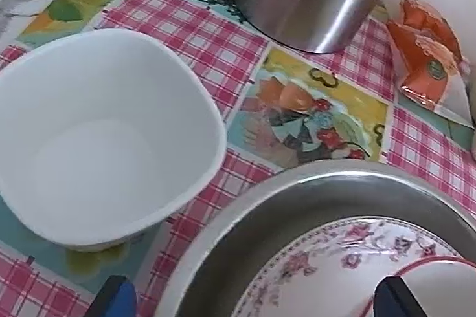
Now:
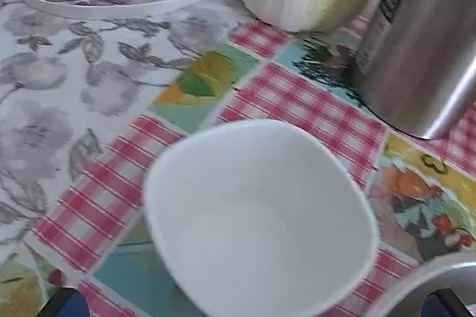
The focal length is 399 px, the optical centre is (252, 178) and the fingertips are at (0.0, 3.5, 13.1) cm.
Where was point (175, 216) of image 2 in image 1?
[11, 138]
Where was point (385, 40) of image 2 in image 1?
out of view
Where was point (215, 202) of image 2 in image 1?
[56, 120]
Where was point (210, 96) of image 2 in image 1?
[78, 20]
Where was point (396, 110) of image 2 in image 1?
[280, 23]
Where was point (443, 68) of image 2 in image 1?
out of view
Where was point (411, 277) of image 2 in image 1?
[267, 183]
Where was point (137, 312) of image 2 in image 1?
out of view
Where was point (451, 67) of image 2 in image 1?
out of view
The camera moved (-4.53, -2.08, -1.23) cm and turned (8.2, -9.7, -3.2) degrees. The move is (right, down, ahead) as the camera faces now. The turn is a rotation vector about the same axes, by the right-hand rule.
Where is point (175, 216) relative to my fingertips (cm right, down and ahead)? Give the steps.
In image 1: (11, 138)
Lens distortion: too large to triangulate
Depth ≈ 21.9 cm
Right of the camera = (x - centre x) · depth / focal length = (175 - 252) · 21.9 / 399 = -4.2 cm
Down from the camera = (y - centre y) · depth / focal length = (216 - 178) · 21.9 / 399 = 2.1 cm
Offset = (right, down, depth) - fingertips = (-4.2, 2.1, 21.9) - (0.0, 3.5, 13.1) = (-4.2, -1.4, 8.8) cm
If I closed now, would that point be between the fingertips? no
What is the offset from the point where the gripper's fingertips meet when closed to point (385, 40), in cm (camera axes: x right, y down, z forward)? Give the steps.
In image 1: out of view, so can't triangulate
Depth ≈ 31.3 cm
Right of the camera ≈ 11.4 cm
Down from the camera ≈ -11.9 cm
Offset = (right, down, depth) - fingertips = (11.4, -11.9, 31.3) - (0.0, 3.5, 13.1) = (11.4, -15.4, 18.2) cm
If I closed now, would that point be between the fingertips? no
